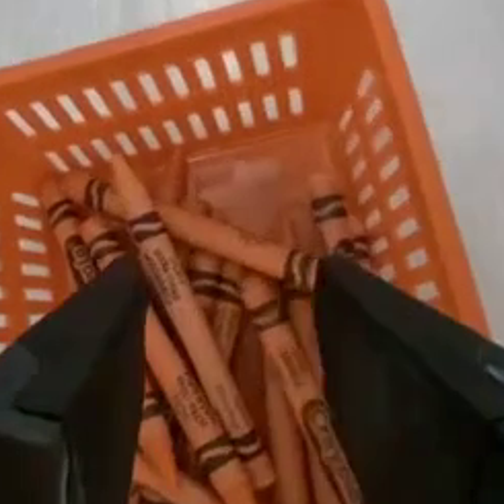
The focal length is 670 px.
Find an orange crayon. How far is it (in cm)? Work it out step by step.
Position in the image: (159, 262)
Opposite edges: (113, 159), (264, 486)
Span in the image = √((264 - 113)² + (486 - 159)²) = 360 px
Physical span ≈ 9.6 cm
Depth = focal length × physical span / span in the image = 670 × 9.6 / 360 = 17.9 cm
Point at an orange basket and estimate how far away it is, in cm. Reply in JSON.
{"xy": [270, 77], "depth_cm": 17.3}
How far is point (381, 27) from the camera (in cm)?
14.4
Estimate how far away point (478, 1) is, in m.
0.20
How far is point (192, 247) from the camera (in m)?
0.19
